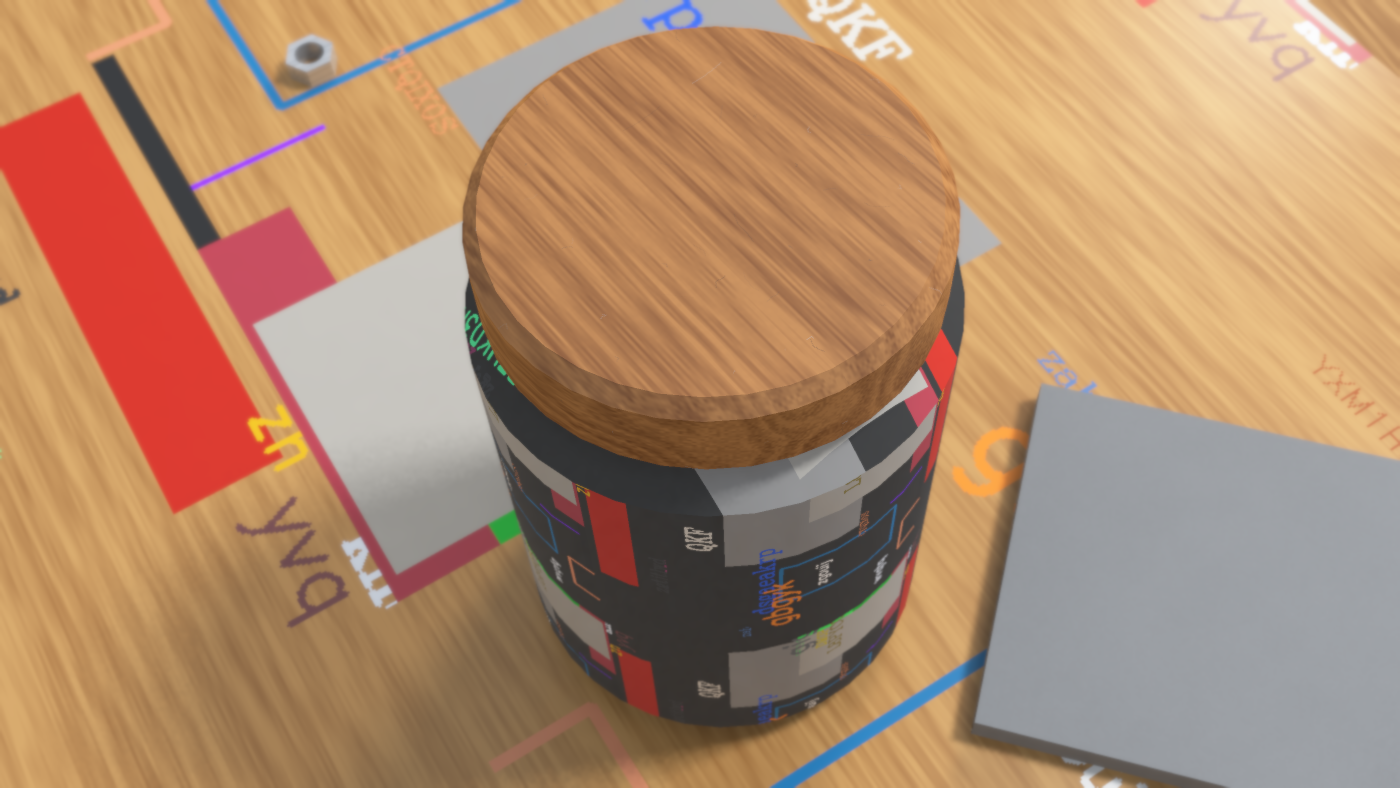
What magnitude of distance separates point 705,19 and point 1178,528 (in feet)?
0.504

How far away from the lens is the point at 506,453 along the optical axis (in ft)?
0.664

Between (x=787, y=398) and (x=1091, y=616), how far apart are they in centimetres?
11.0

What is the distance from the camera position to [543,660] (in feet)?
0.859

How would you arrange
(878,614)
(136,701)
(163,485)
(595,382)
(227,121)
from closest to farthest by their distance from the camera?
(595,382) → (878,614) → (136,701) → (163,485) → (227,121)

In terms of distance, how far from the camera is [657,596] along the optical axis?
0.207 m

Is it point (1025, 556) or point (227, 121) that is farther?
point (227, 121)

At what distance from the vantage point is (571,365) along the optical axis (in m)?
0.172

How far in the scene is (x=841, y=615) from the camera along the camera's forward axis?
223 mm

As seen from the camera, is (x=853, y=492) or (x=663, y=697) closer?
(x=853, y=492)

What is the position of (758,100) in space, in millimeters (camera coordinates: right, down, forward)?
(7, -37, 192)

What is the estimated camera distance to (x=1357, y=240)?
303 millimetres

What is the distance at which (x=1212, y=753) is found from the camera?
0.802 feet

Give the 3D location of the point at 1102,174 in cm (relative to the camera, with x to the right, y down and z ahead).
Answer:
(8.3, -4.5, 31.4)

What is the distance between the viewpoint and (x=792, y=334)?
0.569ft

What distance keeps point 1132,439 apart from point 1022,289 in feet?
0.132

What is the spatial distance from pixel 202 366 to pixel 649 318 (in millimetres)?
151
